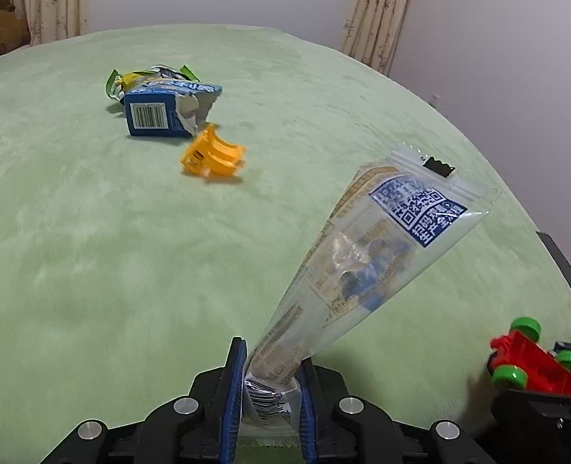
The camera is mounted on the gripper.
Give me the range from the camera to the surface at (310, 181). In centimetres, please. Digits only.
26
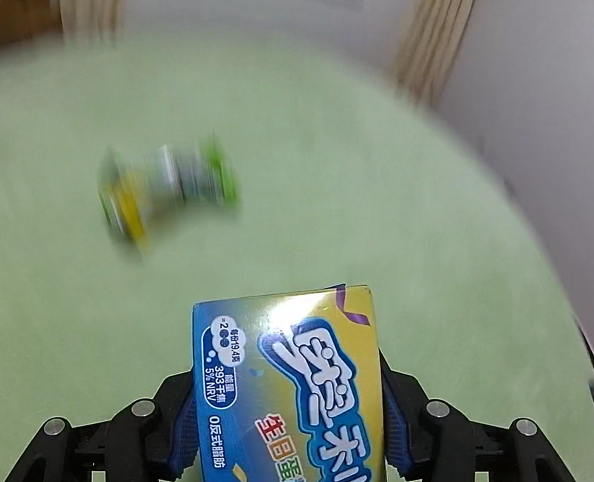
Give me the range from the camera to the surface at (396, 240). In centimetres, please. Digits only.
34
